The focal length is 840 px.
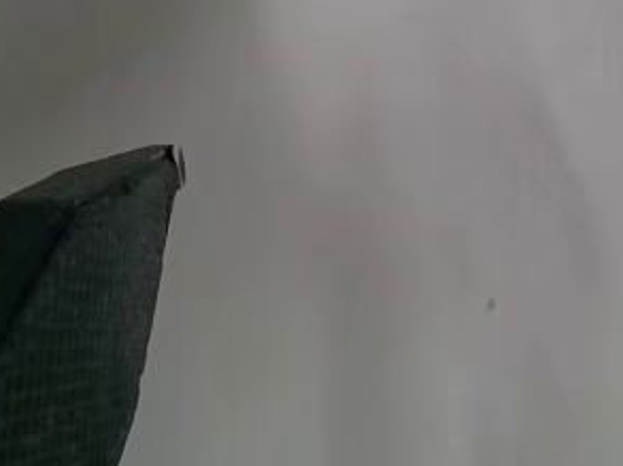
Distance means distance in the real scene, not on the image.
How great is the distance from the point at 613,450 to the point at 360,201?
0.06 meters

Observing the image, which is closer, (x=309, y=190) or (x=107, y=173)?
(x=107, y=173)

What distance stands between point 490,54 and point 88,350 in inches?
4.44

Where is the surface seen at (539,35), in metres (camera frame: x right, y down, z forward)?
(0.047, -0.041, 0.167)

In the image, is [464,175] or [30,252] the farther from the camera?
[464,175]

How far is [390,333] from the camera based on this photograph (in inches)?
5.49

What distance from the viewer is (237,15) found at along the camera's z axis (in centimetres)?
17.1

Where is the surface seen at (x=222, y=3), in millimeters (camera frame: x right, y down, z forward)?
(-18, -47, 172)

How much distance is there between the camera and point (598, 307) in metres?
0.14

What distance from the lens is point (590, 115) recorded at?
157 millimetres

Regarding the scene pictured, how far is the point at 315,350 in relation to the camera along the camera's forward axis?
137mm

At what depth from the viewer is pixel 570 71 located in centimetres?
16.3

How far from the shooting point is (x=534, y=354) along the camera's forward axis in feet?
0.45

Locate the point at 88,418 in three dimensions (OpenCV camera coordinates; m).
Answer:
(-0.019, 0.016, 0.080)

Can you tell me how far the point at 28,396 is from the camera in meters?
0.07

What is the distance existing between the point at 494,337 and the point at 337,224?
0.03 m

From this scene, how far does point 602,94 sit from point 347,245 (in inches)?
2.38

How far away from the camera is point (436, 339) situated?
0.456 ft

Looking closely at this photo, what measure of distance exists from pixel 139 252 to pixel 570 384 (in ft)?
0.25
